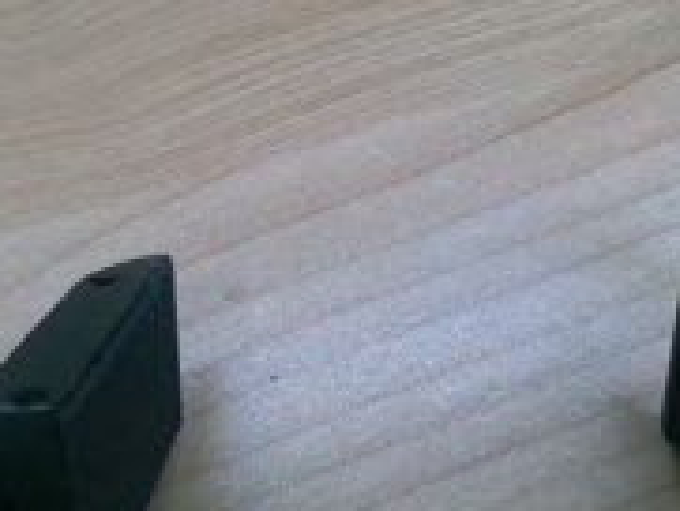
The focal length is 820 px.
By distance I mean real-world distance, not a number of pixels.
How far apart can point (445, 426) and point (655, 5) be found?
0.088 m

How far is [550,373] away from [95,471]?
2.54 inches

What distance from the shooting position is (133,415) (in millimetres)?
80

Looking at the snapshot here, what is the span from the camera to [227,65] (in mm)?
139

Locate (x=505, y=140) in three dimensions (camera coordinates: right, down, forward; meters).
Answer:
(0.027, -0.018, 0.131)

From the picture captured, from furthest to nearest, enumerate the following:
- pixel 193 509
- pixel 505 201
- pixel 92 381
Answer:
pixel 505 201
pixel 193 509
pixel 92 381

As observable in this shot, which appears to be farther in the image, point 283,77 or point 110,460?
point 283,77

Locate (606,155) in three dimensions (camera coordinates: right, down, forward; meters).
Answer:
(0.042, -0.016, 0.129)

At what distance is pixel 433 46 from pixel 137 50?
51mm

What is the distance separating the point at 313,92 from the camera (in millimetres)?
136

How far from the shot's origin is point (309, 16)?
0.145 meters

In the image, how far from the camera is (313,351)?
113mm

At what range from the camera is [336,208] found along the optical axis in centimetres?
12.5

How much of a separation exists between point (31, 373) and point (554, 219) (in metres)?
0.081

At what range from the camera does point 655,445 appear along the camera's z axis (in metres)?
0.106

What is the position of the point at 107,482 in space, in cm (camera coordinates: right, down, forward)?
(-2.1, 2.1, 7.3)

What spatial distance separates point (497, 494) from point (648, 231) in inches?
1.86

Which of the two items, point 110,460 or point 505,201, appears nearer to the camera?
point 110,460

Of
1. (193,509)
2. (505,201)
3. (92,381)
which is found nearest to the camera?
(92,381)

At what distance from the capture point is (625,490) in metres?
0.103

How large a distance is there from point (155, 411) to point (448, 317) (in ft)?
0.152

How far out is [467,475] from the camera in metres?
0.104

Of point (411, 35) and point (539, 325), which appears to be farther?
point (411, 35)
